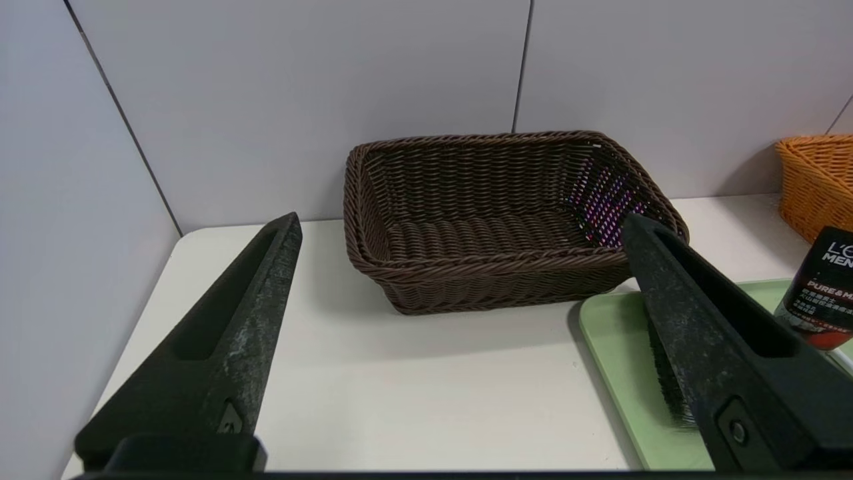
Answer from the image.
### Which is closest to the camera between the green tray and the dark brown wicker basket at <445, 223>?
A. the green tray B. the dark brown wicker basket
A

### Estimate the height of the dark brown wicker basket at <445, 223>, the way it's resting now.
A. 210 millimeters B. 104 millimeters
B

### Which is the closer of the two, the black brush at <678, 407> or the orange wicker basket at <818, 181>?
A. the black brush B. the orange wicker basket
A

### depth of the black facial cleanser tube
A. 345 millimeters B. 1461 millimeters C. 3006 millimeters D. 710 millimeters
A

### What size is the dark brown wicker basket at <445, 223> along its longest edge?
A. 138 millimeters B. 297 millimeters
B

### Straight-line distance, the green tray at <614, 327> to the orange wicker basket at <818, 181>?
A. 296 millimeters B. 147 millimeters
A

